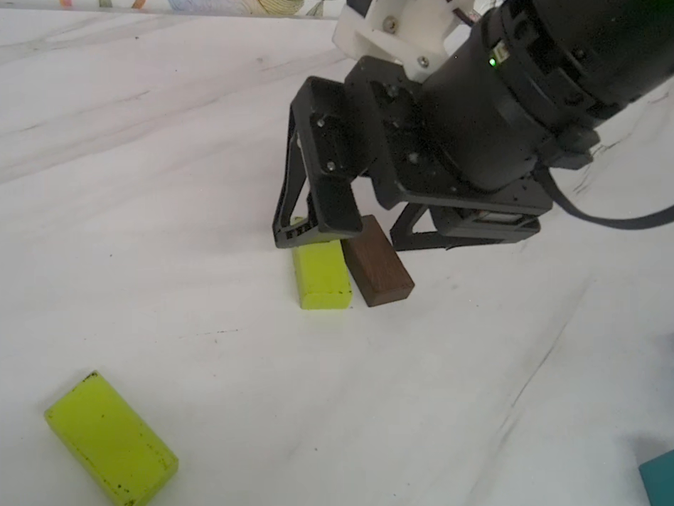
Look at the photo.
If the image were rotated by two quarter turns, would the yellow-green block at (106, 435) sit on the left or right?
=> right
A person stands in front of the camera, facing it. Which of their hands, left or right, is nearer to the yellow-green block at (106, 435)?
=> right
